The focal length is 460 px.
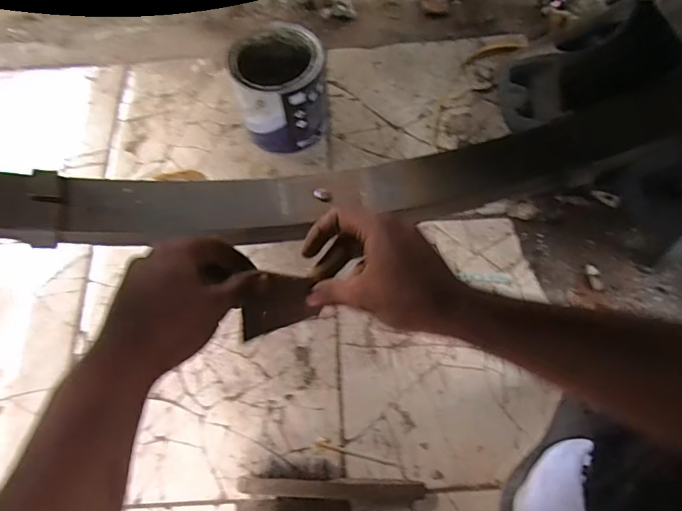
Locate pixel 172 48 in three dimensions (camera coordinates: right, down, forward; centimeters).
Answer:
(-32.9, -40.5, 89.2)

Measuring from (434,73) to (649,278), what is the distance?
502mm

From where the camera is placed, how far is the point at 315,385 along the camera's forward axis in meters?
0.652

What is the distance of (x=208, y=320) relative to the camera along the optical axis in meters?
0.306

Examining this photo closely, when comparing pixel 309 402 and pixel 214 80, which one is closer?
pixel 309 402

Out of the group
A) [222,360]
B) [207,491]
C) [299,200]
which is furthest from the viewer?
[222,360]

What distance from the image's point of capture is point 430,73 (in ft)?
2.780

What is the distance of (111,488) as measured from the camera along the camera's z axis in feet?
0.724

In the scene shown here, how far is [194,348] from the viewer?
0.957 ft

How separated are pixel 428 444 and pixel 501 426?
0.334ft

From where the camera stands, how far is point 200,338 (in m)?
0.296

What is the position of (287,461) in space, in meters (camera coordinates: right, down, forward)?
(-0.071, 0.274, 0.605)

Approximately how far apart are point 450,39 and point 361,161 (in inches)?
12.35

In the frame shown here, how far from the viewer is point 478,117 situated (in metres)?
0.824

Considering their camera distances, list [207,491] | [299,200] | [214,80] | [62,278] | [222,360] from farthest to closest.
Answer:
[214,80]
[62,278]
[222,360]
[207,491]
[299,200]

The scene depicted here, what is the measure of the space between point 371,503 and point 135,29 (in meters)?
0.947

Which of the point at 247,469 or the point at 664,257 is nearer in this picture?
the point at 247,469

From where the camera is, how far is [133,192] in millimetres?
450

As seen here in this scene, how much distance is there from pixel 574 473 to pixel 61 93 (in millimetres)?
973

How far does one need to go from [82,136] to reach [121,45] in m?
0.227

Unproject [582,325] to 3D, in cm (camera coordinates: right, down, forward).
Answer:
(15.6, 4.5, 29.5)

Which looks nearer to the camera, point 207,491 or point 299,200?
point 299,200

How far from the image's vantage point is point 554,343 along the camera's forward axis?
301 millimetres
